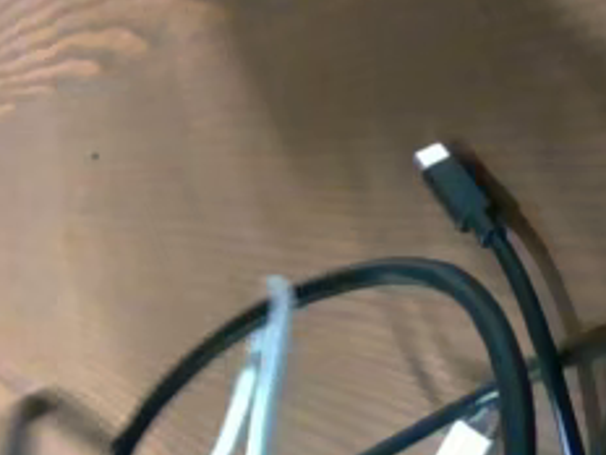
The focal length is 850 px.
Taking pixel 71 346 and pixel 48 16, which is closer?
pixel 48 16

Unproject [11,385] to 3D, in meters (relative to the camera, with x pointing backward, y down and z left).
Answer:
(-0.669, 0.119, 0.211)

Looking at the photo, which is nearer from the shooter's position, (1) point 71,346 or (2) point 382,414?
(2) point 382,414

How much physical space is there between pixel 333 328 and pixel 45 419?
0.385 m

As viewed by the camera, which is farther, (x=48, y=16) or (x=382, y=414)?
(x=48, y=16)

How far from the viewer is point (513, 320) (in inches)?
7.41

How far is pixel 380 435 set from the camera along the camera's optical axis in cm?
24.1

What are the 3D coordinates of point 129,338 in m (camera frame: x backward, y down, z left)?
(-0.422, 0.054, 0.080)

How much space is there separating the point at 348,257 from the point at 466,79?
71 millimetres

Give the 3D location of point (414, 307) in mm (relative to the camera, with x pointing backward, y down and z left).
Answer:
(-221, 21, -30)

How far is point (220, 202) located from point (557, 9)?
17.2 cm

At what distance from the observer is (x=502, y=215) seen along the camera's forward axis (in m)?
0.189

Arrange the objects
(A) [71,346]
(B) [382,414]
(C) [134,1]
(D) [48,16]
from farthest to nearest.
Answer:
1. (A) [71,346]
2. (D) [48,16]
3. (C) [134,1]
4. (B) [382,414]

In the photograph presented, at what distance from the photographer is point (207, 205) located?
32.8cm

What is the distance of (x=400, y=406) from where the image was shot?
0.231 metres

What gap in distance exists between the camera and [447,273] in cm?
20.0

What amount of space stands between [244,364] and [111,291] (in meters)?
0.143

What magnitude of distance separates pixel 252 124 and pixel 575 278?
147mm

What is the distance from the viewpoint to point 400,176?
8.74 inches

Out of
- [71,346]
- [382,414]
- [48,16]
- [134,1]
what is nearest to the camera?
[382,414]

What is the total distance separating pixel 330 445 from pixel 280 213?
7.6 cm

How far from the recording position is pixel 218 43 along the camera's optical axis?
30.7cm

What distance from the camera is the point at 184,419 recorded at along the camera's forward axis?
37.3 cm
